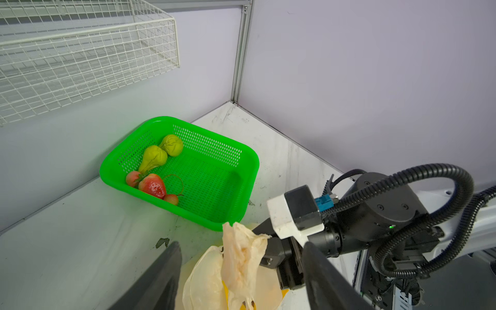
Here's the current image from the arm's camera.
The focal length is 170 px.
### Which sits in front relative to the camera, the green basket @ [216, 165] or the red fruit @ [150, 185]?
red fruit

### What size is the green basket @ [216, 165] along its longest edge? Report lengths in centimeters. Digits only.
37.5

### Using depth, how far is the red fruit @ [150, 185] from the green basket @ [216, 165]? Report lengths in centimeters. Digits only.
21.0

